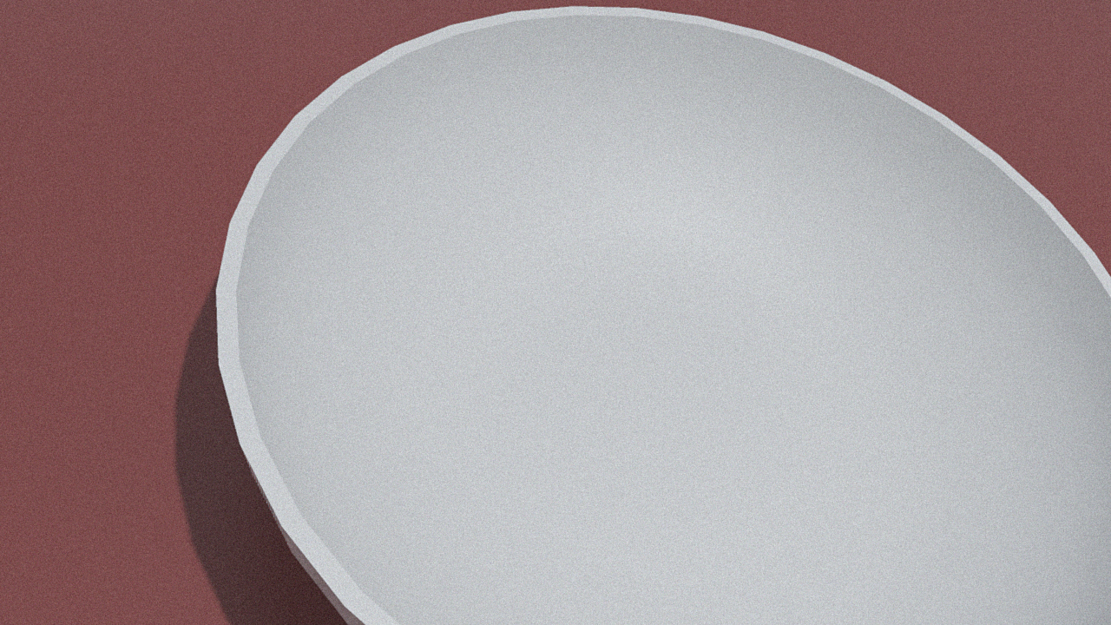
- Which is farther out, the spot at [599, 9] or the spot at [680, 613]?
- The spot at [599, 9].
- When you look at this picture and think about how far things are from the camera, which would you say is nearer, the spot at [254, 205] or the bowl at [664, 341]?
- The spot at [254, 205].
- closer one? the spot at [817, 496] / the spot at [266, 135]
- The spot at [817, 496].
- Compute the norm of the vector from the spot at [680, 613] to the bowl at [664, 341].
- 6.2 cm.
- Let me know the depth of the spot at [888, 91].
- 24.0 cm.
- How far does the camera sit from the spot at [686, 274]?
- 25.1 cm.
